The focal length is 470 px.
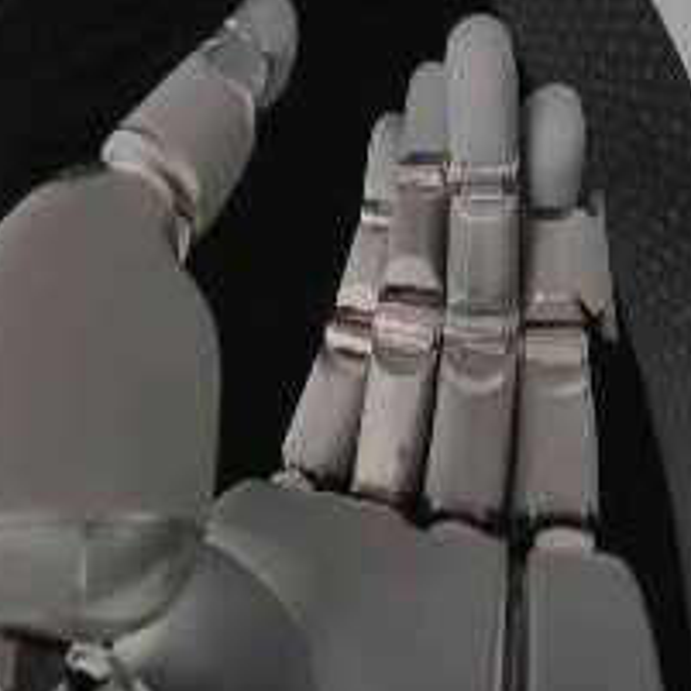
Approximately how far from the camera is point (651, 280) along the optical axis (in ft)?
0.719

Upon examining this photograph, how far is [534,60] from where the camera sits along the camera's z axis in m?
0.276

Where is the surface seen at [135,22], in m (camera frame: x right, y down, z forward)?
(-0.429, -0.532, 0.788)

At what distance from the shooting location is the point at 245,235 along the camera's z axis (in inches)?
23.81

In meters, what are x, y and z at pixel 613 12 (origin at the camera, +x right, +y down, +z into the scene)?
(0.133, -0.115, 0.178)

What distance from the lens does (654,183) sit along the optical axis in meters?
0.193

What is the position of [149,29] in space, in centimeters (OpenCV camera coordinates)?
(-39.1, -50.9, 78.3)

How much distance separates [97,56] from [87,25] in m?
0.095

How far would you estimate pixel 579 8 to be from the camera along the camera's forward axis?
0.203 meters

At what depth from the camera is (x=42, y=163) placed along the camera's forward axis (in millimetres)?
760

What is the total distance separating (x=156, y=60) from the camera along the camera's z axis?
2.527ft

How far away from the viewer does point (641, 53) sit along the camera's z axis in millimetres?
171

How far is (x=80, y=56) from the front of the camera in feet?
2.596
